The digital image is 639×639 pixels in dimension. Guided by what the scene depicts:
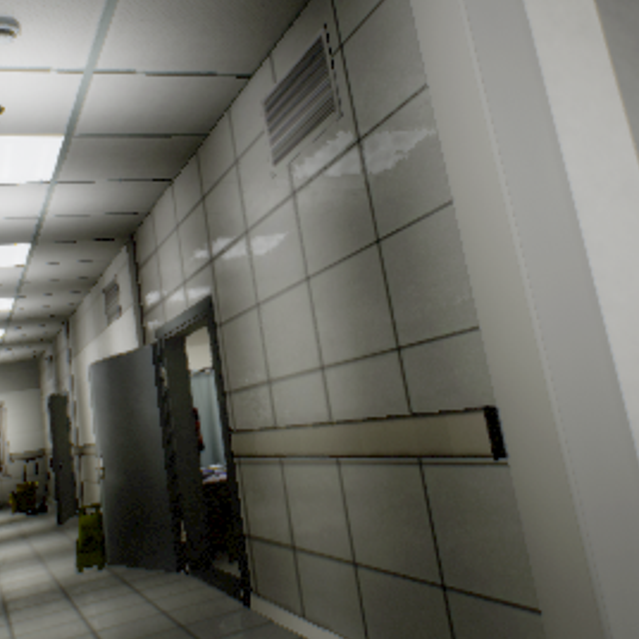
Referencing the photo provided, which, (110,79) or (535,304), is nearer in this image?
(535,304)

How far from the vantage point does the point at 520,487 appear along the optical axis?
2.73m

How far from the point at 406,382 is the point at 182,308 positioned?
140 inches

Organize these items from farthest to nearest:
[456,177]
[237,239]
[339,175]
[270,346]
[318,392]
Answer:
[237,239] > [270,346] > [318,392] > [339,175] > [456,177]

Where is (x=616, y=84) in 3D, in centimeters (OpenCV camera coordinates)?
(117, -94, 294)

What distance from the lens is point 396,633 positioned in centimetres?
373

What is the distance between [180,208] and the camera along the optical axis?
634 centimetres

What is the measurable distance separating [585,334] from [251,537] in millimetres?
3461

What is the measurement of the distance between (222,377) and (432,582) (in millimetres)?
2683

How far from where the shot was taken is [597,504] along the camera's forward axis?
253 centimetres

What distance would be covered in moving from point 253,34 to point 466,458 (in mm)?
2478

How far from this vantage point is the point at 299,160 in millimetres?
4109

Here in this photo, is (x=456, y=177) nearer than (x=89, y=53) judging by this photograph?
Yes

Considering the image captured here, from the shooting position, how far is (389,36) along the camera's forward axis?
315 cm

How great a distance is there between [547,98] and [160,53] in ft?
7.43

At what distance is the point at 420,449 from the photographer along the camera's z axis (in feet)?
10.7

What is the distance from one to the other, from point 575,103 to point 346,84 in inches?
44.8

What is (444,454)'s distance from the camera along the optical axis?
3.09m

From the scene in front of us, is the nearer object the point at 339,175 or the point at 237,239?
the point at 339,175

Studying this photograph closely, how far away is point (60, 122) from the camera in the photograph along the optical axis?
477 centimetres

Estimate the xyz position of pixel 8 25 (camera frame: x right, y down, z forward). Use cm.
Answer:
(-148, -140, 342)

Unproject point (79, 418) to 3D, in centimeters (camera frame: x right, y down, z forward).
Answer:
(-399, 154, 1291)

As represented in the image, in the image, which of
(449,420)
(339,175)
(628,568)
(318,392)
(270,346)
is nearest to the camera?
(628,568)
